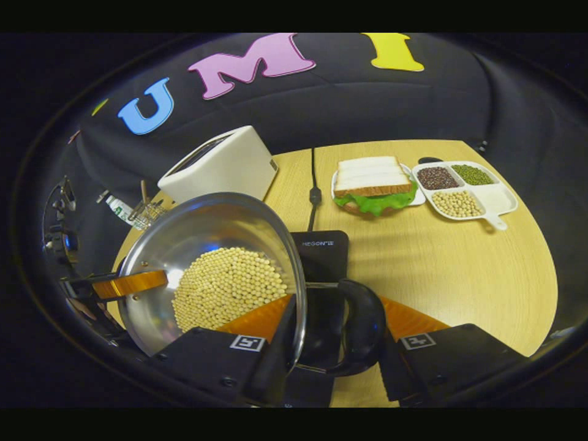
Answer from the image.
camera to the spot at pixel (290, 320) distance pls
The spot at pixel (290, 320) sits 9.5cm from the camera.

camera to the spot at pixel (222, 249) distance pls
The spot at pixel (222, 249) sits 22.8cm from the camera.

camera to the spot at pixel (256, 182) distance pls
The spot at pixel (256, 182) sits 32.4cm from the camera.

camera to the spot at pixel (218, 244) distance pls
The spot at pixel (218, 244) sits 23.1cm from the camera.

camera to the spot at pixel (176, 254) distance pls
The spot at pixel (176, 254) sits 22.6cm from the camera.

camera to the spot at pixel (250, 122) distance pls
The spot at pixel (250, 122) sits 45.4cm from the camera.

